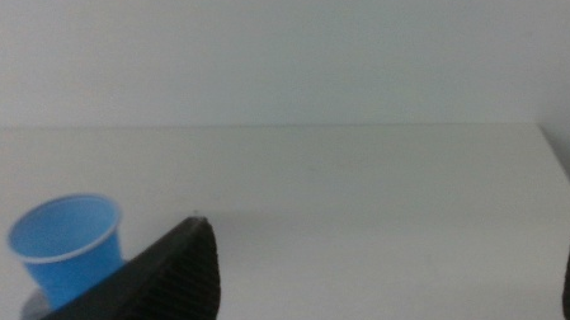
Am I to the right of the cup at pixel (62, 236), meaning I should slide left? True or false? true
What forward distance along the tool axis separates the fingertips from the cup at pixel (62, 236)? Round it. about 10 inches
